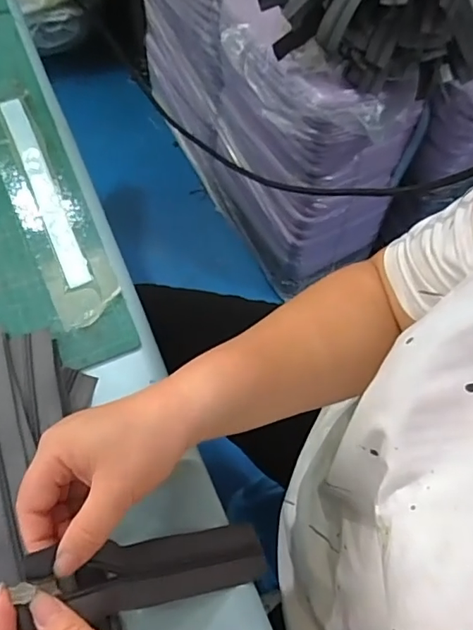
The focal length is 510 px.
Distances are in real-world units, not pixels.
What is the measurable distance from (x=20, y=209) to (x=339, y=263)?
85.9 cm

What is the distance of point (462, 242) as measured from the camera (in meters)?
0.310

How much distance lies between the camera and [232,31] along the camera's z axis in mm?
973

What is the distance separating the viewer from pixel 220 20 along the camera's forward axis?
977 mm

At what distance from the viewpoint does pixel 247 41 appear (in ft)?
3.173

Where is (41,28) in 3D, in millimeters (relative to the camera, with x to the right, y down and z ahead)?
(-516, -753, 1402)

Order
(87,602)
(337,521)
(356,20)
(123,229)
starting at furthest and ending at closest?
(123,229) > (356,20) > (337,521) > (87,602)

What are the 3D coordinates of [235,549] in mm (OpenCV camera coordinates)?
(-1, 164, 350)

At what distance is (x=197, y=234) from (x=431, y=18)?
0.715 m

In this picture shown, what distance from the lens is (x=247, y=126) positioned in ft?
3.451

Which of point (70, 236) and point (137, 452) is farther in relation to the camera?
point (70, 236)

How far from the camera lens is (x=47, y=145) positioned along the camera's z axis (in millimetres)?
486

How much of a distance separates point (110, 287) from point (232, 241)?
0.941 m

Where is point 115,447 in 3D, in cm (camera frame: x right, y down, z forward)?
(-6.7, 7.5, 28.3)

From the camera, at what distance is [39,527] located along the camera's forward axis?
0.933 ft

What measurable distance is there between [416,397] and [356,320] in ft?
0.335

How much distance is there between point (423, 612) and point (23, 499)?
0.217 meters

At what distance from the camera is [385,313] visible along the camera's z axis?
0.372 meters

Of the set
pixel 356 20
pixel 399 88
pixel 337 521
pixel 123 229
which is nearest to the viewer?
pixel 337 521

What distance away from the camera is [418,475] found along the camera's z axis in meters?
0.275

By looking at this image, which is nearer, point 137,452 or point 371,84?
point 137,452

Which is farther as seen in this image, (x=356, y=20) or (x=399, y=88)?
(x=399, y=88)

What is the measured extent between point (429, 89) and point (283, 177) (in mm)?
297
